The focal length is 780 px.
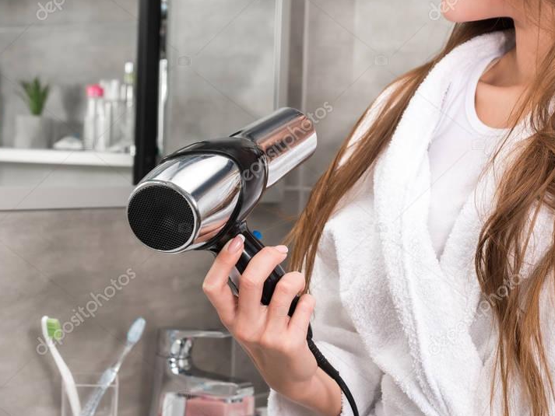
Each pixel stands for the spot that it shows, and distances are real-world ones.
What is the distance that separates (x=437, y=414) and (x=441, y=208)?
227mm

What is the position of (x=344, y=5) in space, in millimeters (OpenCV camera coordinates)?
(111, -338, 1301)

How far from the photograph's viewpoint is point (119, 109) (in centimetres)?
150

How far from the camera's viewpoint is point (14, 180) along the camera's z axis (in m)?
1.49

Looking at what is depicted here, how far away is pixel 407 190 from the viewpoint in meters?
0.89

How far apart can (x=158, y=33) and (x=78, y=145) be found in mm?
333

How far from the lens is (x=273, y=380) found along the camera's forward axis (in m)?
0.85

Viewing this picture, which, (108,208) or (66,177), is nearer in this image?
(108,208)

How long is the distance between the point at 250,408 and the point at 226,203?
59 centimetres

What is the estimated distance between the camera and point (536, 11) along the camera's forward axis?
0.89 metres

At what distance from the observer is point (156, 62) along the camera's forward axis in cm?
130

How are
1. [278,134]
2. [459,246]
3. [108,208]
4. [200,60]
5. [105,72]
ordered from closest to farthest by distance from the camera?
[278,134]
[459,246]
[108,208]
[200,60]
[105,72]

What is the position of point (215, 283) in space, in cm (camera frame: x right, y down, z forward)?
(-6, 7, 71)

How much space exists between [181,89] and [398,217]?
0.56 metres

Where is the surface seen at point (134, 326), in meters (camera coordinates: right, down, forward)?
(-0.18, 0.15, 1.00)

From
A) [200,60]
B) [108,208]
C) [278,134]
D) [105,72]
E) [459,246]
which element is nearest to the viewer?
[278,134]

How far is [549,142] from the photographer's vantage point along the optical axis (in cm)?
82

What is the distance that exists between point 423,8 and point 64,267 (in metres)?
0.67

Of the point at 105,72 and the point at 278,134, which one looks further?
the point at 105,72

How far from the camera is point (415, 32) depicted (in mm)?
1226

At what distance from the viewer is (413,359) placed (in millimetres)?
855

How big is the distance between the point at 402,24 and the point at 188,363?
2.03ft

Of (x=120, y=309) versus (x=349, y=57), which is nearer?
(x=120, y=309)
